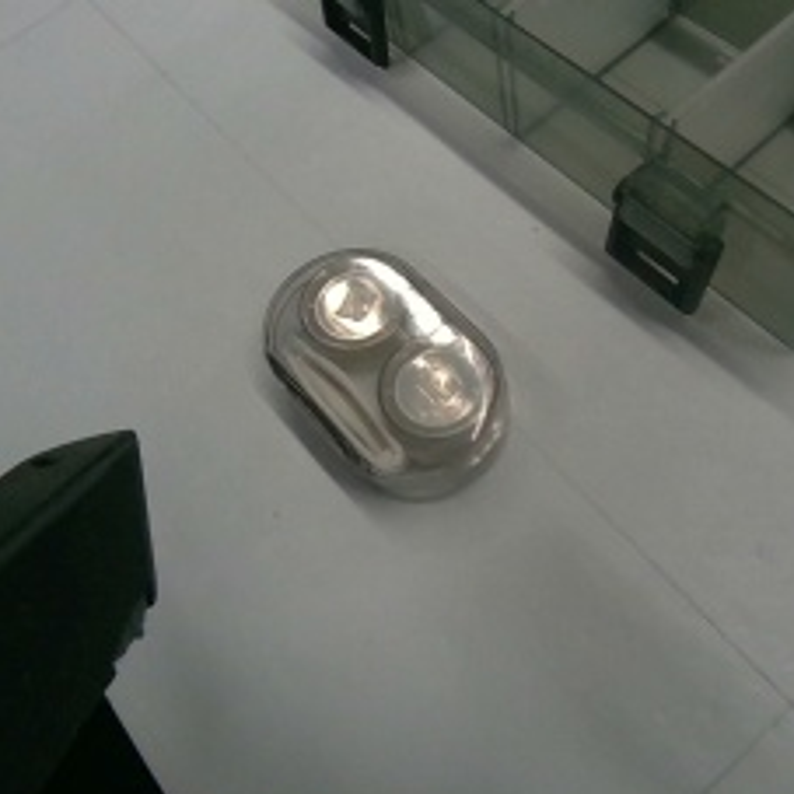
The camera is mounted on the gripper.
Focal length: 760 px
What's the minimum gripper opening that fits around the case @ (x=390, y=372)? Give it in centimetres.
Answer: 4.0cm
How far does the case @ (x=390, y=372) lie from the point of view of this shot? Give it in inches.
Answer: 6.6in
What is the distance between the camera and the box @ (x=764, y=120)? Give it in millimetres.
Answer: 189mm
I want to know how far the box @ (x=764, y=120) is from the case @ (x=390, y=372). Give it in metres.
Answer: 0.114m
